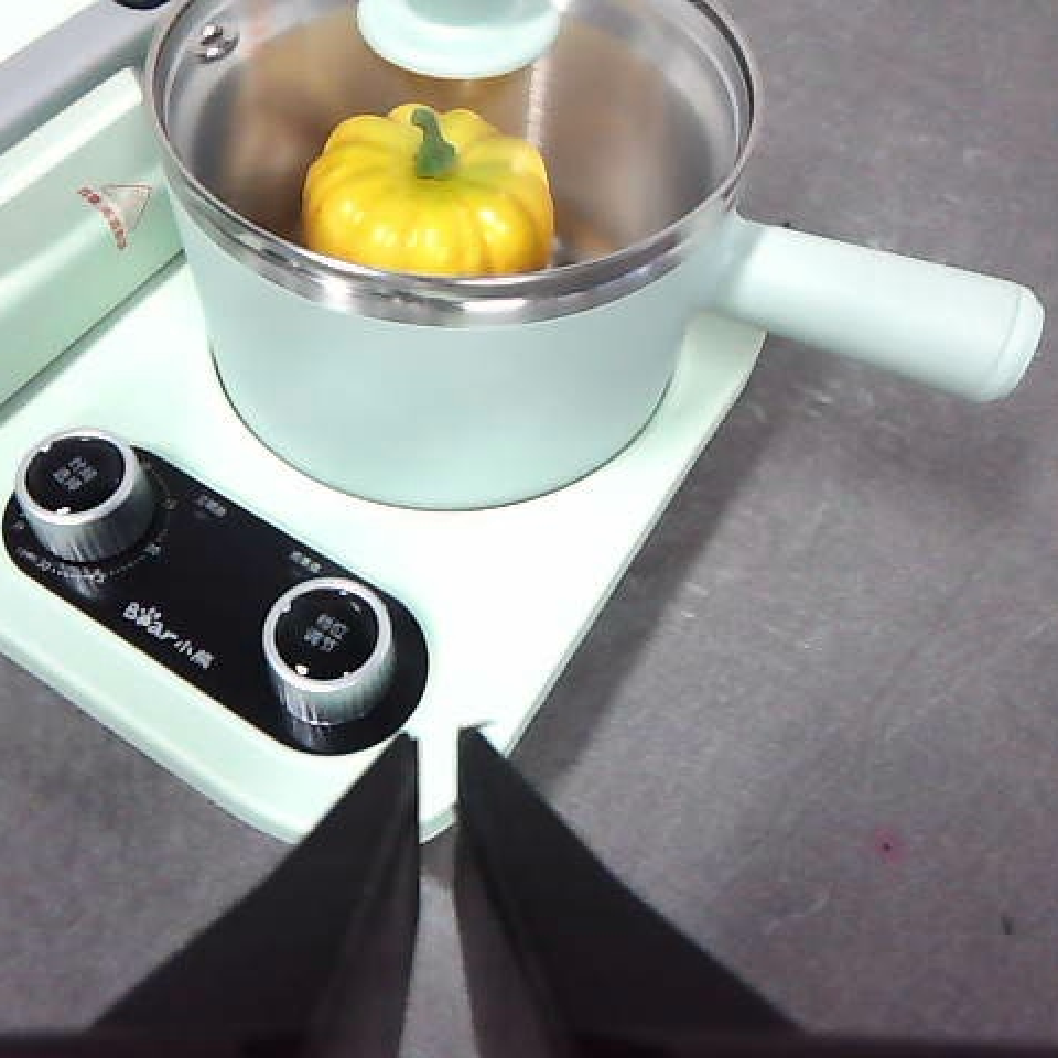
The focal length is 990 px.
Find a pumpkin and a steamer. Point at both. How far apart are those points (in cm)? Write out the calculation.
Pumpkin: pixel (428, 192), depth ≈ 29.3 cm
Steamer: pixel (461, 384), depth ≈ 24.5 cm
Offset in the image plane ≈ 6.4 cm
Depth offset = 29.3 - 24.5 = 4.8 cm
Distance = √(offset in the image plane² + depth offset²) = √(6.4² + 4.8²) = 8.0 cm
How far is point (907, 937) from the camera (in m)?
0.286
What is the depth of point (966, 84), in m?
0.503
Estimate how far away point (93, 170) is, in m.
0.317
